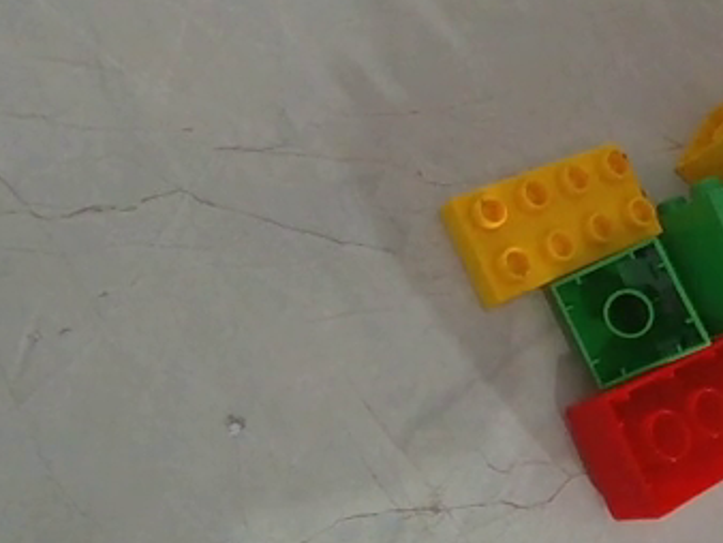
If you covered the left half of this photo with your hand, would most of the yellow two-by-four brick seen at column 527, row 229 still be visible? Answer: Yes
Which way must the camera pan, left or right, for the small green brick seen at column 627, row 317 to arrive at the middle of the frame? Answer: Right
